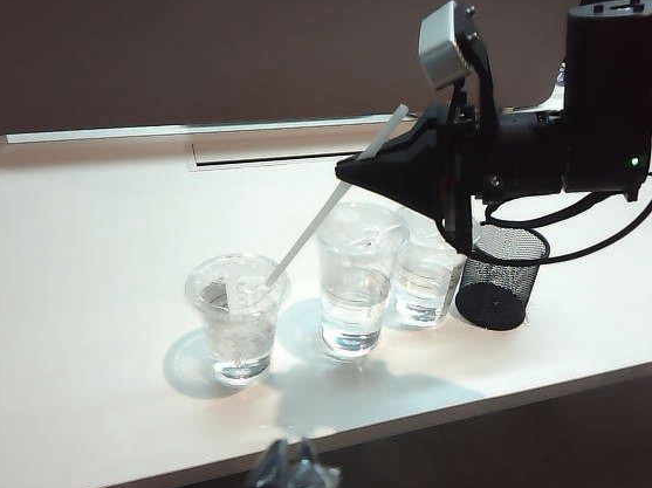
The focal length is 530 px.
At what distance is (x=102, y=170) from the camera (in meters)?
0.894

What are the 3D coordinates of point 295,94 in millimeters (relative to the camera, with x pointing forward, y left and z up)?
(1031, 58, 289)

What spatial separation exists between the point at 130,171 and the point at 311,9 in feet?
1.372

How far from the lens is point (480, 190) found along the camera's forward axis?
355mm

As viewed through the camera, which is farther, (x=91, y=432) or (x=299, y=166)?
(x=299, y=166)

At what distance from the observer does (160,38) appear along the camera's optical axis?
2.968 ft

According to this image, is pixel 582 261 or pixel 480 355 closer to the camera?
pixel 480 355

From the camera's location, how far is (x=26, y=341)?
0.575 metres

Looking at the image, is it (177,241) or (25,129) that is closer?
(177,241)

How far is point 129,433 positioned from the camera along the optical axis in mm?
487

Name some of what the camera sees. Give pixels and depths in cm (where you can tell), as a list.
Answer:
- small coffee cup [239,317]: 47.1 cm
- straw [317,217]

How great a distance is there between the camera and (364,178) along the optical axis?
0.386 meters

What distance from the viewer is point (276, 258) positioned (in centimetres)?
71.4

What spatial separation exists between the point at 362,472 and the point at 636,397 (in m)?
0.807

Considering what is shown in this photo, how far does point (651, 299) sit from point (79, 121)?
944 mm

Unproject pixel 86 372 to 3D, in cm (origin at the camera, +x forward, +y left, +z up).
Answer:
(54.3, 24.0, -12.9)

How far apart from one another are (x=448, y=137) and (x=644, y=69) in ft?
0.380

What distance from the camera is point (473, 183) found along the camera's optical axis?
353mm
